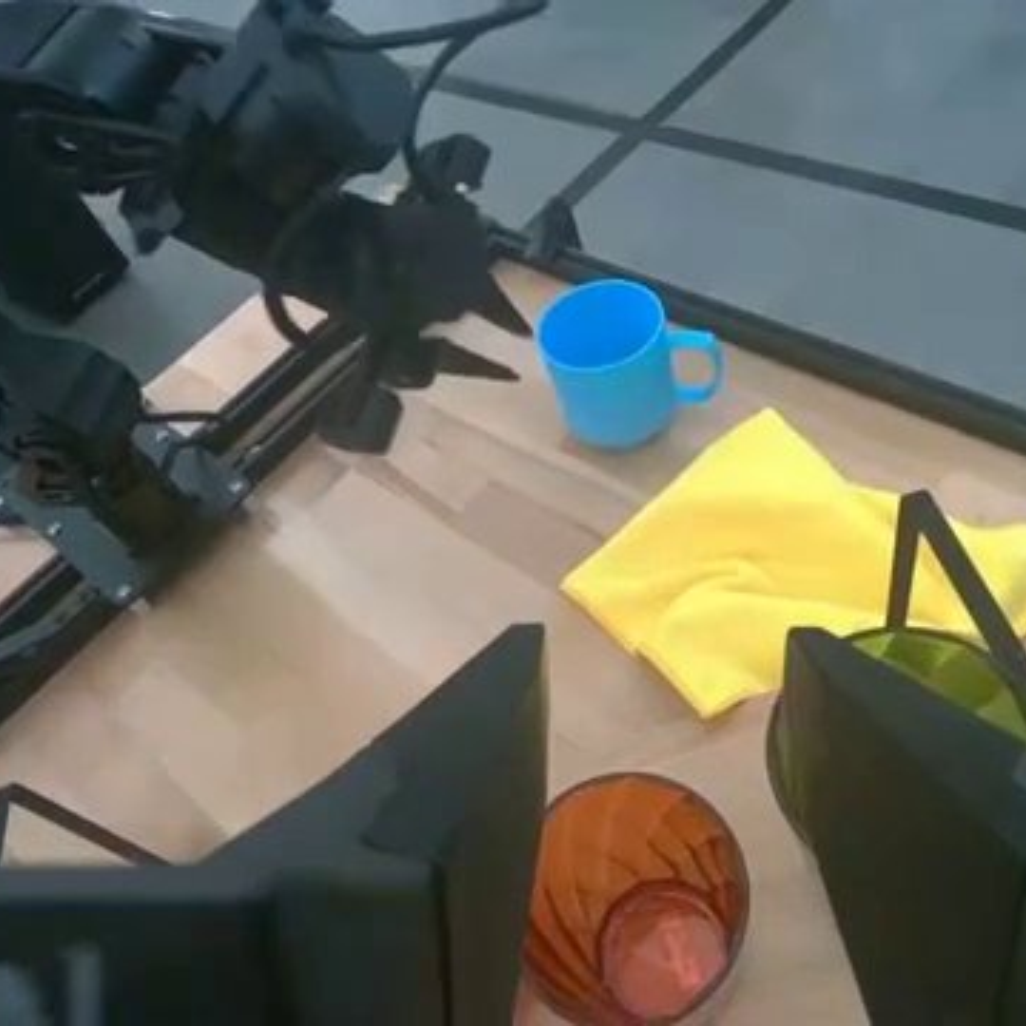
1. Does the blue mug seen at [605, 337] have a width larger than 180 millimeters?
no
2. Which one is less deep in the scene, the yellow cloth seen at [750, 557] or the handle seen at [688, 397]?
the yellow cloth
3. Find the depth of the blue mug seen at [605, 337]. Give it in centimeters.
approx. 66.2 centimeters
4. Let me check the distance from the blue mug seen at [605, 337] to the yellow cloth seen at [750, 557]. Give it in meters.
approx. 0.196 meters
